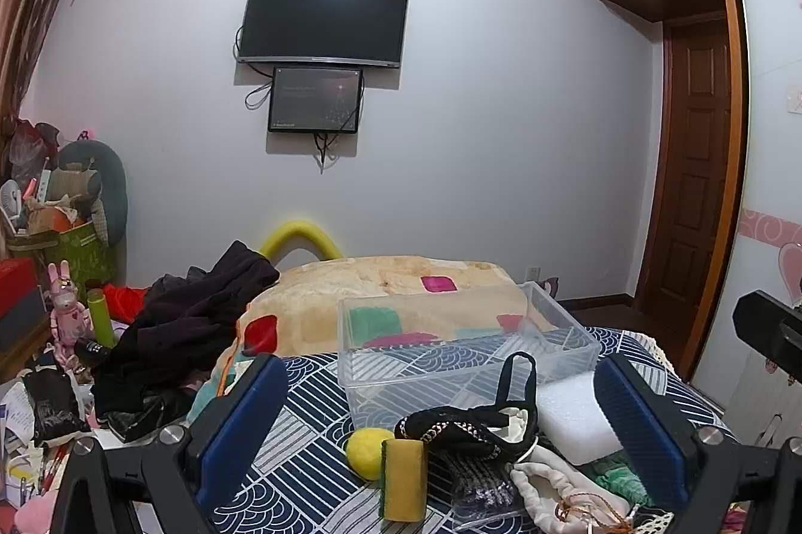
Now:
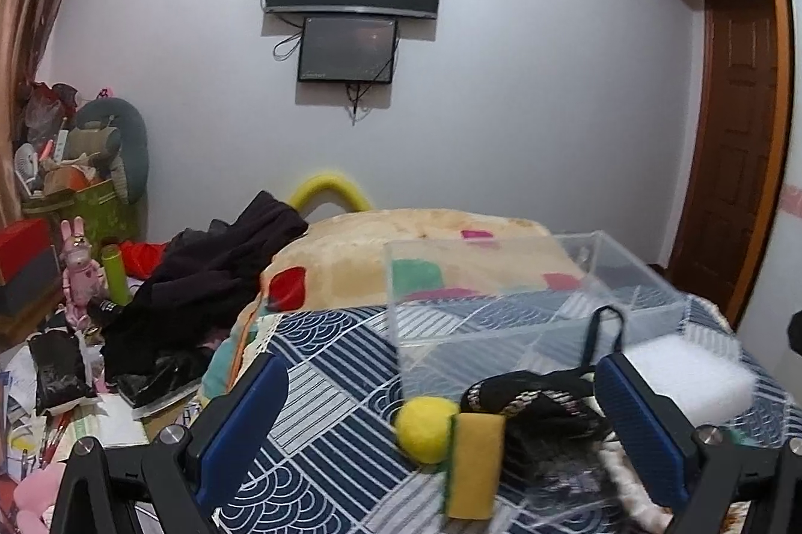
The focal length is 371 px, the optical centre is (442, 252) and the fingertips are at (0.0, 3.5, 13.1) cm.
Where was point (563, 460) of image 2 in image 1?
[480, 477]
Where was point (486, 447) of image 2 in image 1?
[410, 466]
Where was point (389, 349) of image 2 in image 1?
[346, 390]
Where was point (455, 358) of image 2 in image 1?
[399, 397]
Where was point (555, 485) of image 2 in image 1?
[472, 497]
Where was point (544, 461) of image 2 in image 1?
[464, 478]
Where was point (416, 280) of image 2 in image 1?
[377, 326]
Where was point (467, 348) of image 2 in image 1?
[410, 388]
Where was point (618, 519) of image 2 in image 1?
[532, 526]
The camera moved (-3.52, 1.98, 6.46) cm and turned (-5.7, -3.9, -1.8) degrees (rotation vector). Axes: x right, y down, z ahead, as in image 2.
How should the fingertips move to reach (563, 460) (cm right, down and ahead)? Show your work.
Same point in image 1: (480, 477)
Lens distortion: too large to triangulate
Depth by eye ≈ 20.0 cm
Right of the camera ≈ 7.7 cm
Down from the camera ≈ 13.3 cm
From the fingertips = (right, down, depth) - fingertips = (7.7, 13.3, 20.0) - (0.0, 3.5, 13.1) = (7.7, 9.8, 6.9) cm
Between the fingers? no
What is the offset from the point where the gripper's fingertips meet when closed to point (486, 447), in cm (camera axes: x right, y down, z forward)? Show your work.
Same point in image 1: (410, 466)
Lens distortion: too large to triangulate
Depth by eye ≈ 18.1 cm
Right of the camera ≈ 2.4 cm
Down from the camera ≈ 10.7 cm
From the fingertips = (right, down, depth) - fingertips = (2.4, 10.7, 18.1) - (0.0, 3.5, 13.1) = (2.4, 7.2, 5.0) cm
Between the fingers? no
